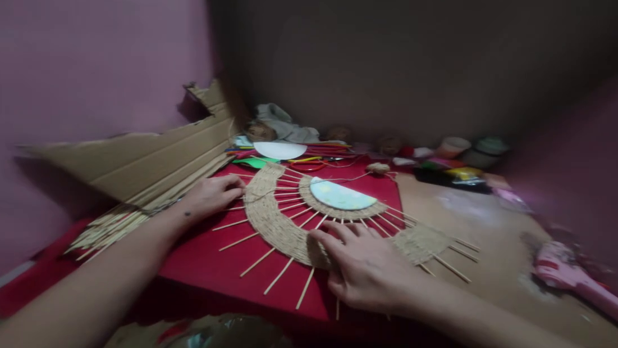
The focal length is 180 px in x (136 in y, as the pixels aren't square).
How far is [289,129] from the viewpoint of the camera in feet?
1.675

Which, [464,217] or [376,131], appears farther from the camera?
[376,131]

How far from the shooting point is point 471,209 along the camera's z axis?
0.348 meters

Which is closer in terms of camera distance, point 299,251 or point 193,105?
point 299,251

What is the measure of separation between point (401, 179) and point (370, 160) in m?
0.108

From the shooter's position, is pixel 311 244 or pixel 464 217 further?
pixel 464 217

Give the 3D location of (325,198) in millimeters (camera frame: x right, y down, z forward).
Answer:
(30, 60, 325)

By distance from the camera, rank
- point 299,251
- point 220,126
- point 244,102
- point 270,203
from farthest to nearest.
1. point 244,102
2. point 220,126
3. point 270,203
4. point 299,251

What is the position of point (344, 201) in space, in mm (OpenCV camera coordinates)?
(65, 67, 320)

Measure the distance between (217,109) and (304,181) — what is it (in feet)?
0.974

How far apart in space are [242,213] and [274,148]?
238 millimetres

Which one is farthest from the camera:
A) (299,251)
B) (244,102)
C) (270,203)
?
(244,102)

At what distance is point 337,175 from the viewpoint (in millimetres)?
417

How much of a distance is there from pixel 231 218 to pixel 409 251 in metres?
0.280

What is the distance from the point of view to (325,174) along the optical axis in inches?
16.30

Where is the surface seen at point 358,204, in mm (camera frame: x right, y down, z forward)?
(91, 74, 318)

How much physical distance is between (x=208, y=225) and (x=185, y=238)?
0.035 meters

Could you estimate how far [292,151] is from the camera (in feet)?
1.514

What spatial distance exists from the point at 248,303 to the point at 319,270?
9.2 centimetres

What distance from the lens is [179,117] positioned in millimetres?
355

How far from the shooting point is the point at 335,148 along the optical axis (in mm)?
505

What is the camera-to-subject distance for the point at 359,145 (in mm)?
565

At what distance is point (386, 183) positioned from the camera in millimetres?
411
